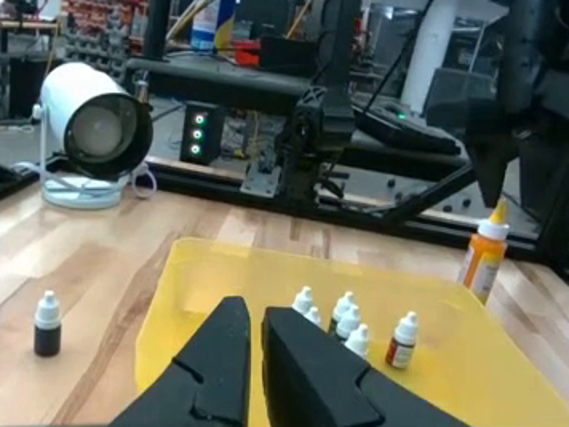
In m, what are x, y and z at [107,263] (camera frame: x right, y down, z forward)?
(-0.186, 0.052, 0.522)

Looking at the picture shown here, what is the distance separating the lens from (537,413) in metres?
0.355

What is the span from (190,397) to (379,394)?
25mm

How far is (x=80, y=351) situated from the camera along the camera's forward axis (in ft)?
1.273

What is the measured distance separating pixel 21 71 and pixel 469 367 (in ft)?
11.939

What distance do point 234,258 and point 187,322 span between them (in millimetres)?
71

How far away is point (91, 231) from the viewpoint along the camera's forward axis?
58.1 centimetres

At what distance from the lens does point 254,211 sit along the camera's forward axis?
0.735 metres

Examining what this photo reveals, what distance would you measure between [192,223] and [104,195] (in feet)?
0.412

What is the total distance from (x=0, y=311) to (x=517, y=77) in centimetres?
50.8

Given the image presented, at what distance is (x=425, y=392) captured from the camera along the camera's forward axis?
1.425 feet

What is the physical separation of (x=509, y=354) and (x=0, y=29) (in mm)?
3732

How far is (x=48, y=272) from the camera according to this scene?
48.2 cm

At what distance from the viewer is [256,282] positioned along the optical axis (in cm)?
47.1

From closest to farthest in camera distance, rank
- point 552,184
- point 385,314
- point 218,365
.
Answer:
1. point 218,365
2. point 385,314
3. point 552,184

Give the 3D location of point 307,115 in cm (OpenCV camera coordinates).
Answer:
(2.8, -12.9, 70.4)

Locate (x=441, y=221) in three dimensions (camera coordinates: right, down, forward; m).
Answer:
(0.232, 0.013, 0.816)

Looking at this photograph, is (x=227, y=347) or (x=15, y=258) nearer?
(x=227, y=347)

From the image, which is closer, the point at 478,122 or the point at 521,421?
the point at 521,421

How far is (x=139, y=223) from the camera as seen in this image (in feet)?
2.053

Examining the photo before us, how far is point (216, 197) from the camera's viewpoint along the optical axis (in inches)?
30.20

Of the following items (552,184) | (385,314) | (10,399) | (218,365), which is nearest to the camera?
(218,365)

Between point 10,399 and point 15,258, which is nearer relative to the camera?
point 10,399
